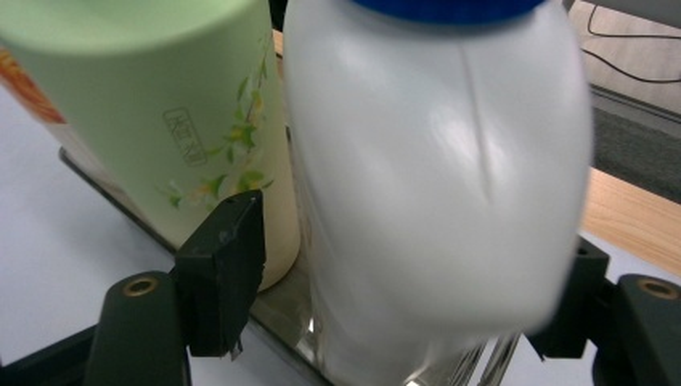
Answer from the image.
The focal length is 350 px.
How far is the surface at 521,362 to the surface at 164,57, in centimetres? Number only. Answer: 24.3
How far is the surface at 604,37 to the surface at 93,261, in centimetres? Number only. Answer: 197.8
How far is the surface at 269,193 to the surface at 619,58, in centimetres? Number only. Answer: 182.7
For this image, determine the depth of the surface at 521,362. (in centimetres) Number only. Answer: 21.3
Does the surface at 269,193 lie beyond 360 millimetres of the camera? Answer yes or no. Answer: No
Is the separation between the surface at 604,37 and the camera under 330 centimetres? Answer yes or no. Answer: Yes
